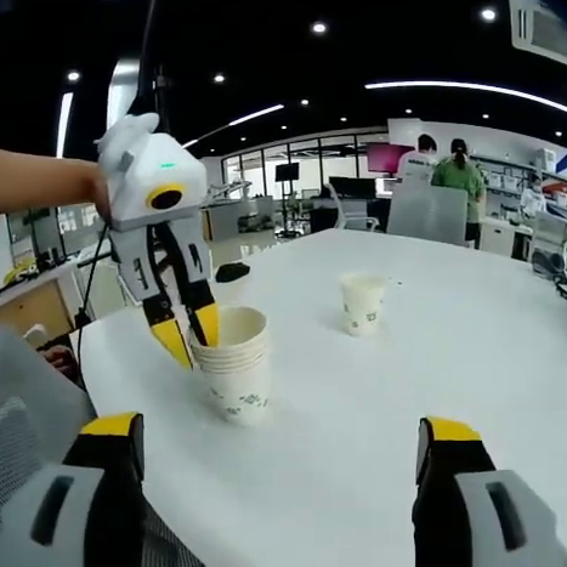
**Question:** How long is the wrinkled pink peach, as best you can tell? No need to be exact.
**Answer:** The camera can't see the wrinkled pink peach from here.

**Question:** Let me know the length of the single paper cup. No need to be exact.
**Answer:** 9 cm.

